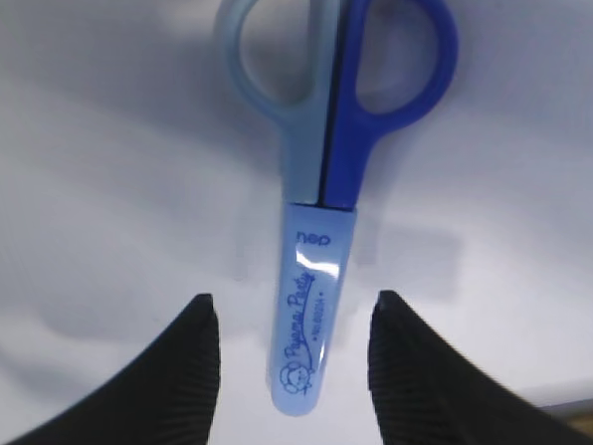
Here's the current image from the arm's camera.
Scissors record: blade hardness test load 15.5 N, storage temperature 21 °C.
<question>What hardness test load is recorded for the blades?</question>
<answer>The recorded hardness test load is 15.5 N.</answer>
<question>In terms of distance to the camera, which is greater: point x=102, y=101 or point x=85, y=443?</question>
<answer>Point x=102, y=101.</answer>
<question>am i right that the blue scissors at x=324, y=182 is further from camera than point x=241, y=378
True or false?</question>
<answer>False.</answer>
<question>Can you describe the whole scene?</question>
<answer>A pair of scissors with one light blue handle and one dark blue handle lies on a pale surface, its blades tucked into a light blue cover with dark printing. Two black gripper fingers reach in from the bottom, one on either side of the cover's lower end. A small brownish patch shows at the lower right edge.</answer>
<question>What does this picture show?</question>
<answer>A pair of blue scissors with a printed cover over the blades lies on a pale surface, with two dark gripper fingers at the bottom of the view.</answer>
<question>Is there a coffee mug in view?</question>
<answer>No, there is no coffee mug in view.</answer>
